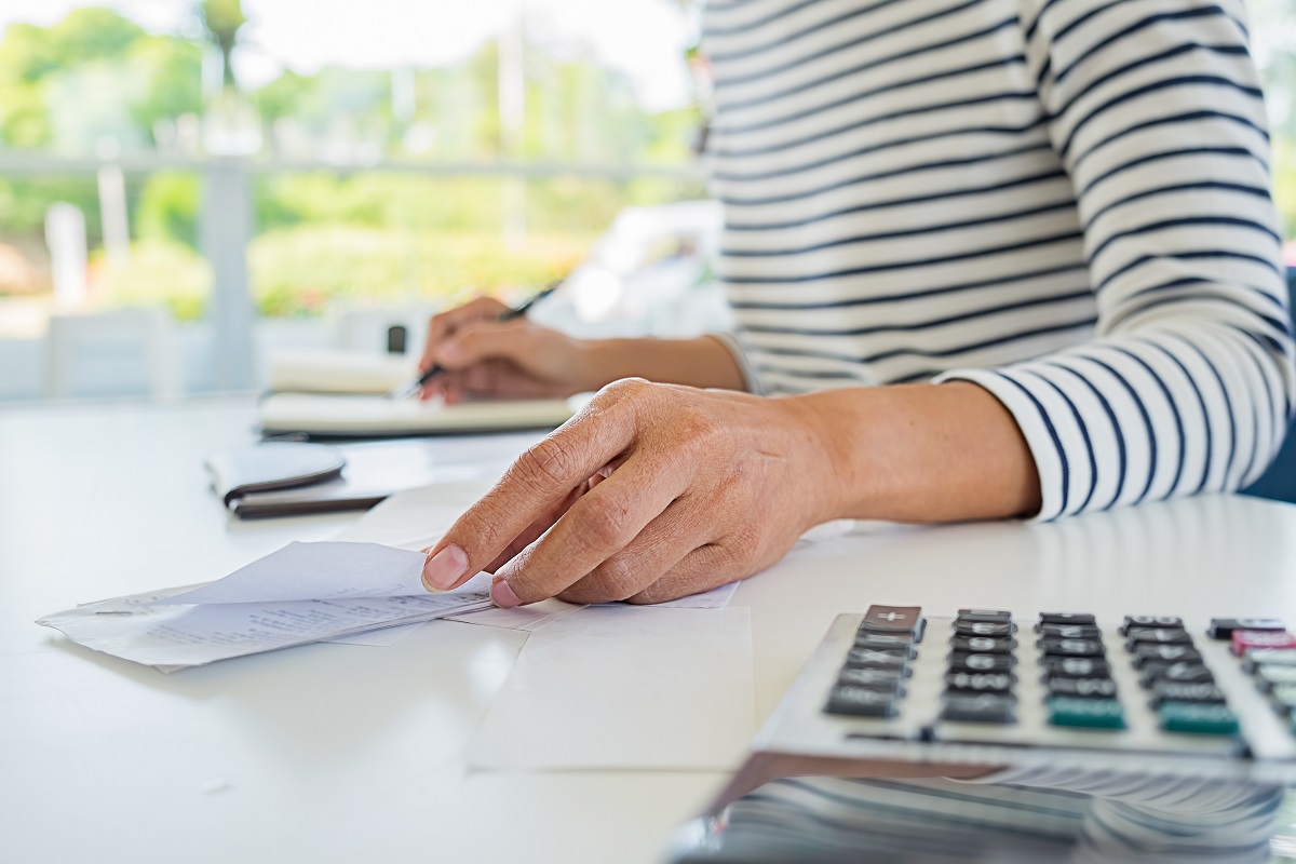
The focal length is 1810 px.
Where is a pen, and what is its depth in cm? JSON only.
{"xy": [500, 319], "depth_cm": 102.6}
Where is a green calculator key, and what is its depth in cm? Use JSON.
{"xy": [1087, 713], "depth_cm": 41.6}
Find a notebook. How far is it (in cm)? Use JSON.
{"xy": [401, 416], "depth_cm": 92.0}
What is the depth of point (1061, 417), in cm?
66.3
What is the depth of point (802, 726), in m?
0.42
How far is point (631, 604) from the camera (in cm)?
56.7
